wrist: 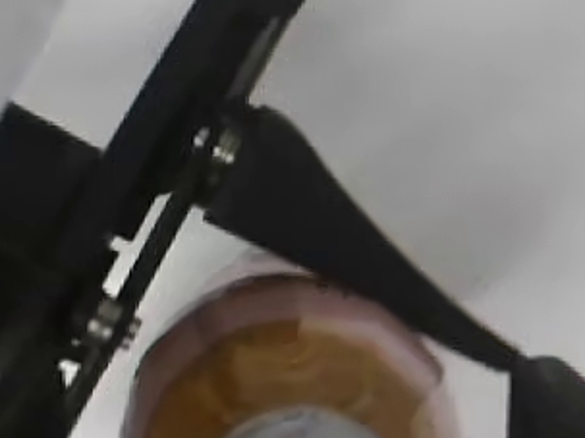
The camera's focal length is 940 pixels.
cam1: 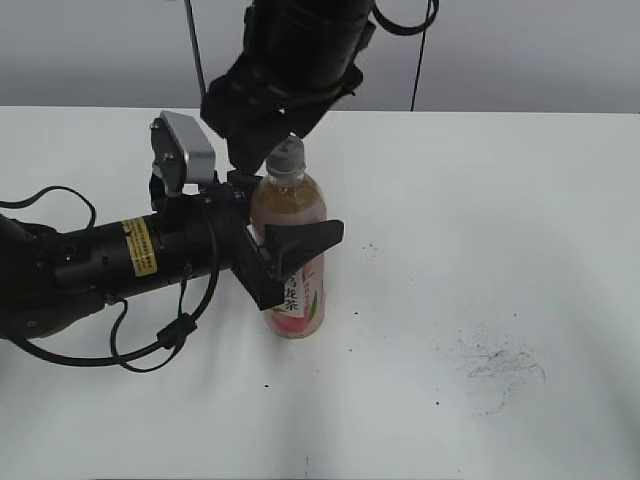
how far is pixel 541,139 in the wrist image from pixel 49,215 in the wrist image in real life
about 22.1 cm
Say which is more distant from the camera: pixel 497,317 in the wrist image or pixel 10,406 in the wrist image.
pixel 497,317 in the wrist image
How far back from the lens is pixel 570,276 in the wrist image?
about 33.3 cm
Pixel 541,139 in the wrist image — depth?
about 33.3 cm
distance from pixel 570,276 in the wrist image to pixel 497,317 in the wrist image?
about 2.9 cm
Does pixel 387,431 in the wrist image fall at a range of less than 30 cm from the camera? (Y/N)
Y
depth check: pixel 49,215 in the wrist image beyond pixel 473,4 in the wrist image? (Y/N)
N
